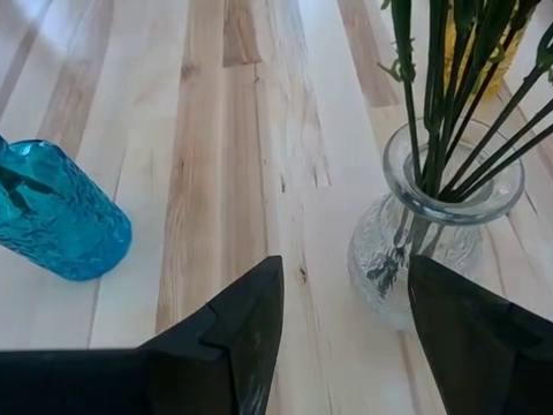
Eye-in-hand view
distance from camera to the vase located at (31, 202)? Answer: Approximately 20.4cm.
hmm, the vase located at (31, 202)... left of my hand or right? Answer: Left, no doubt.
